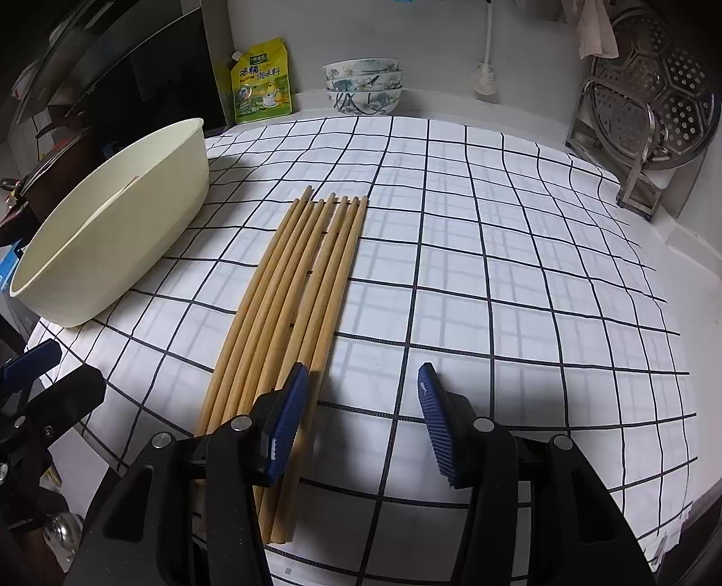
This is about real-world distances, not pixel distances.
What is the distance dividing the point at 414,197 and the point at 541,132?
0.40 m

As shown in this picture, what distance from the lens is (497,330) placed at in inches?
5.68

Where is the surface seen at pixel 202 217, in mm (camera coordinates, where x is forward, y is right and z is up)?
(224, -153, 87)

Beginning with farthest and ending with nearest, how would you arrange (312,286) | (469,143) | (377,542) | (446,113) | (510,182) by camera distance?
1. (446,113)
2. (469,143)
3. (510,182)
4. (312,286)
5. (377,542)

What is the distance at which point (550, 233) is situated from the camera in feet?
0.63

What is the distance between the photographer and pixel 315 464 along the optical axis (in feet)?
0.36

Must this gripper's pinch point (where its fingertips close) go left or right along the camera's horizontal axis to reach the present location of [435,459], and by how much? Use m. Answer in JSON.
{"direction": "right", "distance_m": 0.031}

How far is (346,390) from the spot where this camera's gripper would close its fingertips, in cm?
0.9

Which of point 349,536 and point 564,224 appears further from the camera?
point 564,224

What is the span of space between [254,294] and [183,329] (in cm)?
5.4

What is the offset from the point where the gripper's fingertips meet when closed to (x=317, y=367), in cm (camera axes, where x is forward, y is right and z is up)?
(0.5, -2.3, 0.7)

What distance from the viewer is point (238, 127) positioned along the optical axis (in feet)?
1.38

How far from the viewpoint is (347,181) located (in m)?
0.24

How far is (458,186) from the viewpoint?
0.761 ft

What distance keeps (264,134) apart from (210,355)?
13.35 inches

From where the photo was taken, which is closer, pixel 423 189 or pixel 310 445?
pixel 310 445

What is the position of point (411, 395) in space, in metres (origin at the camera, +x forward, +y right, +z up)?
(0.127, 0.023, -0.042)

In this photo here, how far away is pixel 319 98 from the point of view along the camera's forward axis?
0.41m

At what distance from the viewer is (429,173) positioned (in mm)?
248

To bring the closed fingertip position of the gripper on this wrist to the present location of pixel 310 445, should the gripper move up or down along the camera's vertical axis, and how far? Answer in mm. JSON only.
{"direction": "down", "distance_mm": 26}

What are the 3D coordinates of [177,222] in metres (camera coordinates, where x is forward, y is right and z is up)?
(0.187, -0.155, 0.071)

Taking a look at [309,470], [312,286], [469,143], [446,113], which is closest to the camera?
[309,470]

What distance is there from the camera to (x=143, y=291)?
0.570 ft

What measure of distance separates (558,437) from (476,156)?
310mm

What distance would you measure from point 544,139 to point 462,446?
0.56m

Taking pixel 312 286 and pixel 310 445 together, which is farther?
pixel 312 286

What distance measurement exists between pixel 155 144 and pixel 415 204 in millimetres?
363
